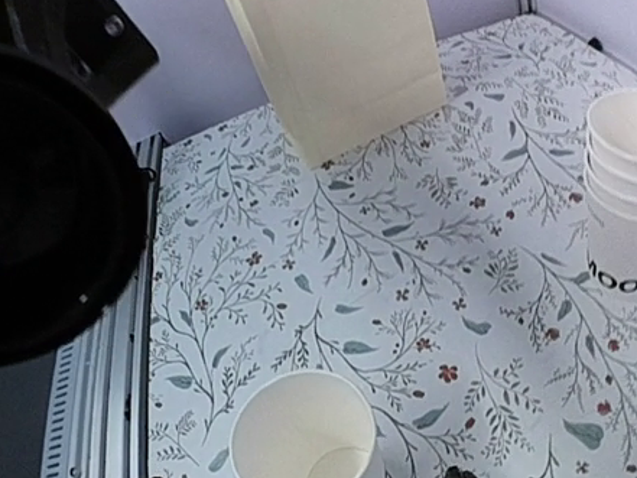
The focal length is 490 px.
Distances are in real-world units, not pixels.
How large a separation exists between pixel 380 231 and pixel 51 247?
0.41 m

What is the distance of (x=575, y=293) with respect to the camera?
0.39 metres

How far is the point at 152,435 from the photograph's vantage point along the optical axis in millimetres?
416

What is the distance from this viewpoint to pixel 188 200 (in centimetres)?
66.7

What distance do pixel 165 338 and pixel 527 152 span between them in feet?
1.49

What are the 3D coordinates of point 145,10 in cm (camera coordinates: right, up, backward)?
(-27.4, 36.8, -69.9)

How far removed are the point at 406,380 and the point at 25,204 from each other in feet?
1.10

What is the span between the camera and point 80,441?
431 millimetres

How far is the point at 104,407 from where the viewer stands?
1.494 ft

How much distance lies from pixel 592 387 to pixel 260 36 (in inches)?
18.12

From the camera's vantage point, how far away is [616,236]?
1.034 feet

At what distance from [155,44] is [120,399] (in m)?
0.57

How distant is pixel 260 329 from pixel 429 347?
165mm

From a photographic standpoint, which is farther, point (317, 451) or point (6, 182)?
point (317, 451)

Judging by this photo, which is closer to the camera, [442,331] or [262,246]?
[442,331]

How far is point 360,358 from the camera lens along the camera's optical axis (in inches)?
16.28

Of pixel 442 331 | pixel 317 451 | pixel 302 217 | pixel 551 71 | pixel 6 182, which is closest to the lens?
pixel 6 182

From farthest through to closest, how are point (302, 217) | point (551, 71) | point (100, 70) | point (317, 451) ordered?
point (551, 71), point (302, 217), point (317, 451), point (100, 70)

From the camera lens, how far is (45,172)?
0.363ft

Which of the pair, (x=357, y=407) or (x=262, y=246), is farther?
(x=262, y=246)

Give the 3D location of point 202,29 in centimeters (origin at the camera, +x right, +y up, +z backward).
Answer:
(-18.7, 34.5, -74.4)

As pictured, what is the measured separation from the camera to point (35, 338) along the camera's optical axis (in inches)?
4.74

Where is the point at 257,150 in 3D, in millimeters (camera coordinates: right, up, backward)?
(-87, 127, -701)
